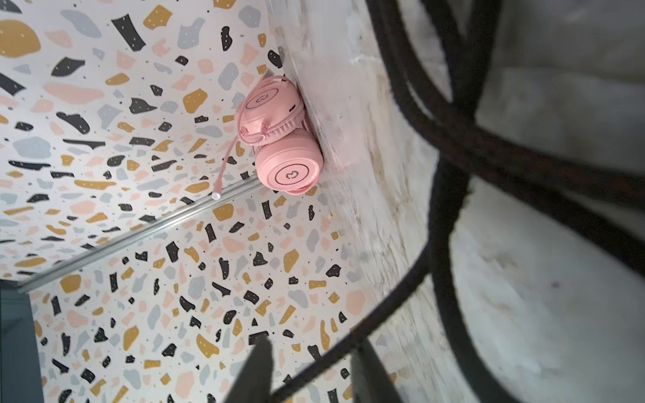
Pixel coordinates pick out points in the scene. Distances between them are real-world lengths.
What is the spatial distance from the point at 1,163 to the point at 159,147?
9.94 inches

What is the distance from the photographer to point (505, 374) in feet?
0.37

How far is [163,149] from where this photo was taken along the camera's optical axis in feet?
2.05

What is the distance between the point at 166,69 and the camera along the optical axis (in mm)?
463

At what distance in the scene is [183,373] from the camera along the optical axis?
2.616 ft

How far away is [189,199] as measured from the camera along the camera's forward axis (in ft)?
2.77

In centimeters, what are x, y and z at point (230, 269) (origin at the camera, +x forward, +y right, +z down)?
(84.9, -27.0, 18.4)

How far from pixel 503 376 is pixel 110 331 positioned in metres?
1.04

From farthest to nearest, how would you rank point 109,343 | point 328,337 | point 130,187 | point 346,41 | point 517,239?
point 109,343 → point 328,337 → point 130,187 → point 346,41 → point 517,239

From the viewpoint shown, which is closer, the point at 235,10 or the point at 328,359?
the point at 328,359

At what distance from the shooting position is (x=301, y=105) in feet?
1.30

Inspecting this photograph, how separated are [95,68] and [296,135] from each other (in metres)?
0.32

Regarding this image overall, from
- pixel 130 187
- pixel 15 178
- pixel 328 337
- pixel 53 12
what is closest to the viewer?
pixel 53 12

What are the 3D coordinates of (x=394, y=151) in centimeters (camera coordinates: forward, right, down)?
(13.2, 3.2, -2.2)

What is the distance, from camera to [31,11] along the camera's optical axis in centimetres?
32.6

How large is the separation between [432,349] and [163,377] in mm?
850

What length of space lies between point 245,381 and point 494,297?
80mm

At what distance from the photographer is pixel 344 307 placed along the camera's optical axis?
79.4 cm

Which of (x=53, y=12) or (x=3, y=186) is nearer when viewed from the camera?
(x=53, y=12)

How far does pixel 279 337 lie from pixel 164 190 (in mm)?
481

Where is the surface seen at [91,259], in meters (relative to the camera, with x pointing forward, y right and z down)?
(0.862, -0.702, 0.162)

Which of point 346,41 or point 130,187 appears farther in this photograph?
point 130,187

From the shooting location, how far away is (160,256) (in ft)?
2.86
